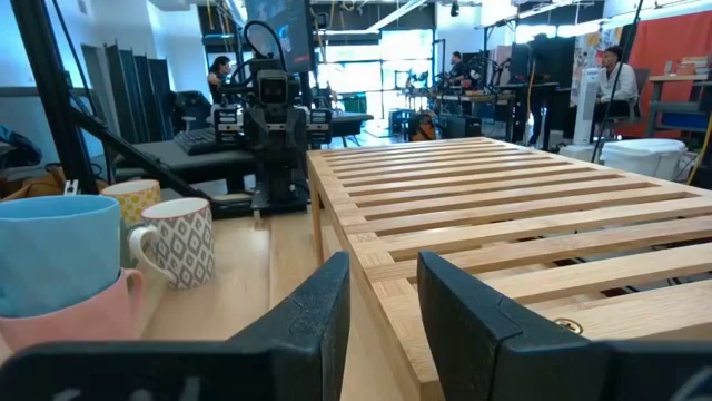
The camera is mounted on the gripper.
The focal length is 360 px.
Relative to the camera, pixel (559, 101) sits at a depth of 14 feet.
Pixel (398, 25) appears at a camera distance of 17 feet.
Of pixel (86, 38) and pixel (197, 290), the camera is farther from pixel (86, 38).
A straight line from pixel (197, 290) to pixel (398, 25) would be 18 feet long.
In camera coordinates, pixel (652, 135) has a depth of 12 feet.
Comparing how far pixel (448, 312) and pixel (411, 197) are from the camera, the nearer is pixel (448, 312).
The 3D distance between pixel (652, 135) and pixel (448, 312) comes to 16 feet.
